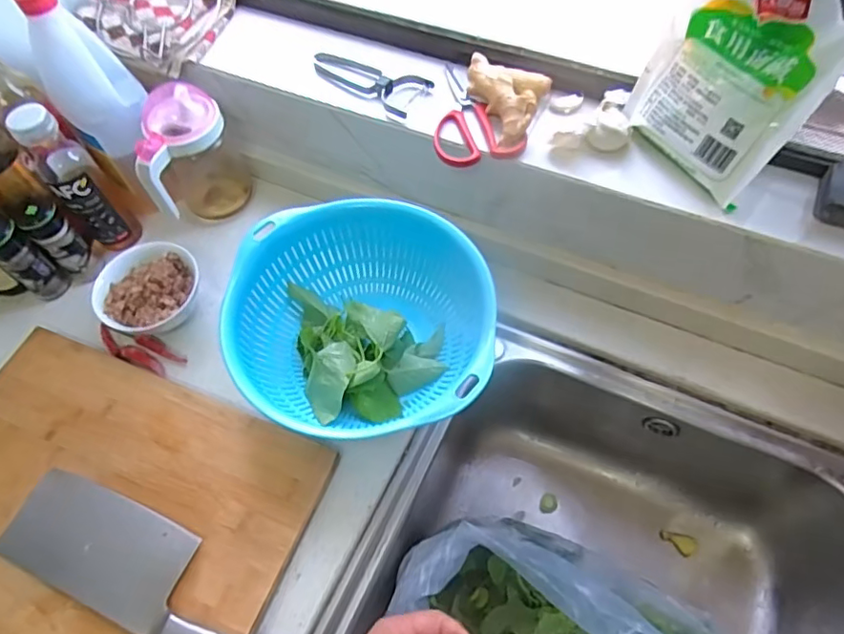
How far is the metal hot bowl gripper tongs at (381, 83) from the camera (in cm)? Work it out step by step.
Edges: (313, 59), (433, 89)
Real size: about 13.4 cm
Size in the image = sqrt((433 - 313)^2 + (89 - 59)^2) = 124 px
Focal length: about 570 px
Distance from the camera = focal length * real size / size in the image = 570 * 13.4 / 124 = 61.6 cm
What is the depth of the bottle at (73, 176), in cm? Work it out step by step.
Edges: (10, 109), (135, 243)
Real size: about 20.5 cm
Size in the image = sqrt((135 - 10)^2 + (243 - 109)^2) = 183 px
Distance from the camera = focal length * real size / size in the image = 570 * 20.5 / 183 = 63.9 cm
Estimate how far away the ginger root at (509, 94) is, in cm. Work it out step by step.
Edges: (468, 66), (548, 93)
Real size: about 8.3 cm
Size in the image = sqrt((548 - 468)^2 + (93 - 66)^2) = 84 px
Distance from the camera = focal length * real size / size in the image = 570 * 8.3 / 84 = 56.3 cm
